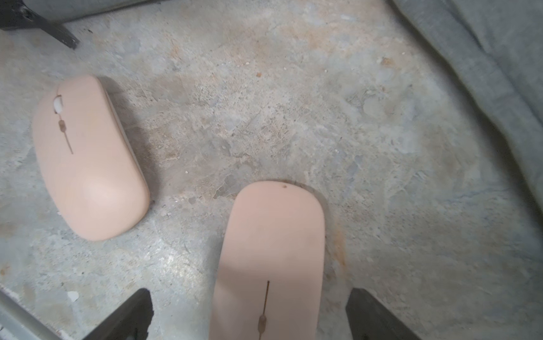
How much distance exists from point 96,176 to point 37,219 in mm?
74

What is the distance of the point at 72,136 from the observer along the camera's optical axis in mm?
124

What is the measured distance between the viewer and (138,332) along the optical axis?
3.04 inches

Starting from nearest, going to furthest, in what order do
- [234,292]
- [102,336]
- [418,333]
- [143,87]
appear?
1. [102,336]
2. [234,292]
3. [418,333]
4. [143,87]

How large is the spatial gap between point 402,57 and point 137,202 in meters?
0.20

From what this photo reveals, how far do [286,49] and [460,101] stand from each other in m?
0.12

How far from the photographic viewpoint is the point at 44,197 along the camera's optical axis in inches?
5.72

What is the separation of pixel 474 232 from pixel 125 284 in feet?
0.73

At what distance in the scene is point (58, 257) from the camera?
0.14 meters

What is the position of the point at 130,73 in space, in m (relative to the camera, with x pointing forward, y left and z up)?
(0.157, 0.110, 0.070)

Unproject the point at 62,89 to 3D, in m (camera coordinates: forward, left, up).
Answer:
(0.134, 0.144, 0.052)

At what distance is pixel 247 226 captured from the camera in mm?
120

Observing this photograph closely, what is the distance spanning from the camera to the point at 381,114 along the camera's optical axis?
0.488 feet

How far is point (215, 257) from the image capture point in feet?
0.46

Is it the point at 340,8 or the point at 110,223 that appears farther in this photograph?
the point at 340,8

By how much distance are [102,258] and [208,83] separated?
13.9 centimetres

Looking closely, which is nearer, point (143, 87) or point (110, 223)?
point (110, 223)

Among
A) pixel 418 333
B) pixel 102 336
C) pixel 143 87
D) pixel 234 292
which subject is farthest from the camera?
pixel 143 87

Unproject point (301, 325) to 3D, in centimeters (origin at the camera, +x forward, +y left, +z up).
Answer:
(10.5, -1.4, -7.0)

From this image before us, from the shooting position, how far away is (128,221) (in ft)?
0.43

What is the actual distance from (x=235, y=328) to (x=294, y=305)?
3.0cm

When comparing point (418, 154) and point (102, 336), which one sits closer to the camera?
point (102, 336)

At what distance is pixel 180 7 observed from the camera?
0.534 feet
